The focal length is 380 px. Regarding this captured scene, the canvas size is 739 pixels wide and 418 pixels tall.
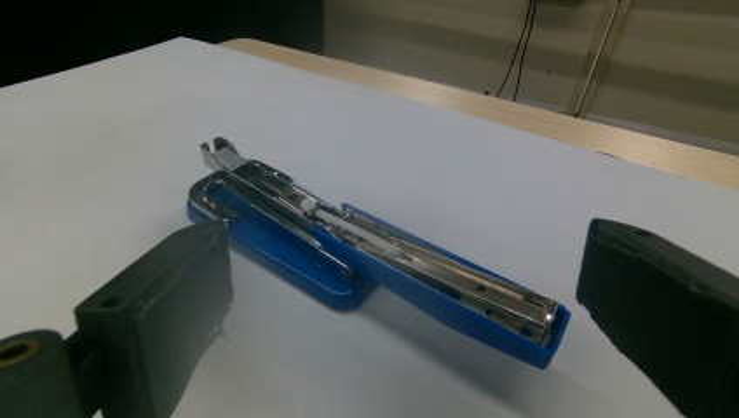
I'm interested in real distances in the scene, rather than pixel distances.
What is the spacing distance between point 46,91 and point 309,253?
0.386 m

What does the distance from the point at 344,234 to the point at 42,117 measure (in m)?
0.344

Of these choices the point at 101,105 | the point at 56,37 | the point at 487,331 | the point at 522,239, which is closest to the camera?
the point at 487,331

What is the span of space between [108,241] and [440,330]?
0.194m

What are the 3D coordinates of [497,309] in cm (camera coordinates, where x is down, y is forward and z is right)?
(3.8, 14.1, 4.8)

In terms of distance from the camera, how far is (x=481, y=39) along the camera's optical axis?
4.269ft

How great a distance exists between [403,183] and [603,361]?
0.151m

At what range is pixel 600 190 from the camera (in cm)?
25.5

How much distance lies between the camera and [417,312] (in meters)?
0.182

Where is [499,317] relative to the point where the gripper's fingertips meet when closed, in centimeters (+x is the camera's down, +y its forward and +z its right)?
(3.5, 2.9, 4.0)

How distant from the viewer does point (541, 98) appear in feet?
4.349

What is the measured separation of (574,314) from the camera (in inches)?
7.13

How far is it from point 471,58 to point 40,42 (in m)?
1.196

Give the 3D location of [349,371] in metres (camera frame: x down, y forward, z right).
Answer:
(0.069, 0.160, -0.008)

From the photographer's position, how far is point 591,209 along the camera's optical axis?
23.9 centimetres

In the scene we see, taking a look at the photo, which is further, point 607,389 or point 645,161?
point 645,161

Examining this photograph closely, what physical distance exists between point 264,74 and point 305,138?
0.508ft

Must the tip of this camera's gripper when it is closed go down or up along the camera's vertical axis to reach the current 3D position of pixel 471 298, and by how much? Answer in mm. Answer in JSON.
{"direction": "down", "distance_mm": 29}

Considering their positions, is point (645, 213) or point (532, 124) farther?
point (532, 124)

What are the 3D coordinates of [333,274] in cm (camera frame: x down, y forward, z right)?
(3.2, 18.6, -1.7)

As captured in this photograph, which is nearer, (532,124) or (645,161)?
(645,161)

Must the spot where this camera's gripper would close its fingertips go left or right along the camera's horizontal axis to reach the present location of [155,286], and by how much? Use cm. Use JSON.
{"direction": "left", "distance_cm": 4.4}

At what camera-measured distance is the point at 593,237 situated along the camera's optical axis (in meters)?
0.083

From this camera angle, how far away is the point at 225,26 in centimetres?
96.2

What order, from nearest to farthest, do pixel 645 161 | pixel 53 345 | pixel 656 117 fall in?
pixel 53 345 < pixel 645 161 < pixel 656 117

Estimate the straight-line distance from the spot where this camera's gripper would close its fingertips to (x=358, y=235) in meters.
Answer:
0.067

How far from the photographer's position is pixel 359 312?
18.2 centimetres
